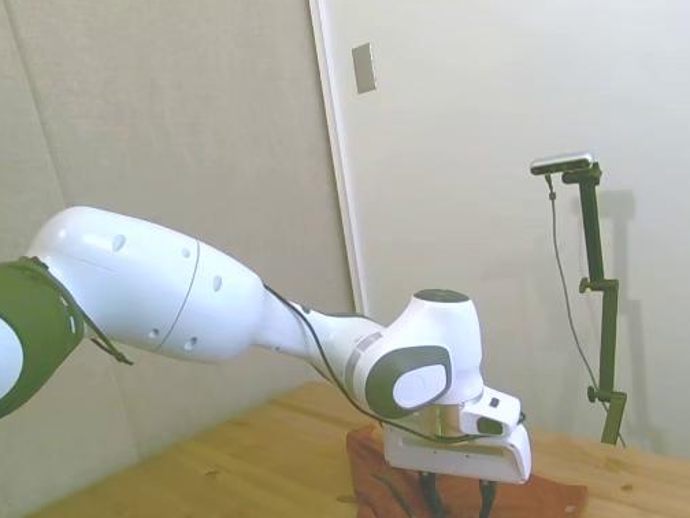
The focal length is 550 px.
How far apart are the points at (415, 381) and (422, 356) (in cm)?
2.8
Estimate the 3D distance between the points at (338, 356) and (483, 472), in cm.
24.5
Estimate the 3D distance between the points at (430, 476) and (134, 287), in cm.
47.6
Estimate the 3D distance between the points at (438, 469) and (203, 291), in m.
0.42
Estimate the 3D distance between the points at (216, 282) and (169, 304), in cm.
4.3
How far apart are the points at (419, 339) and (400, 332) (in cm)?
2.3
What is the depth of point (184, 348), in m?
0.48
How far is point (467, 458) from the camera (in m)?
0.71
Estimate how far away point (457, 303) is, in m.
0.63
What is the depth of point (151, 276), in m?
0.44
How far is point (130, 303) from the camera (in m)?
0.44
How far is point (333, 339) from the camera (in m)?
0.68
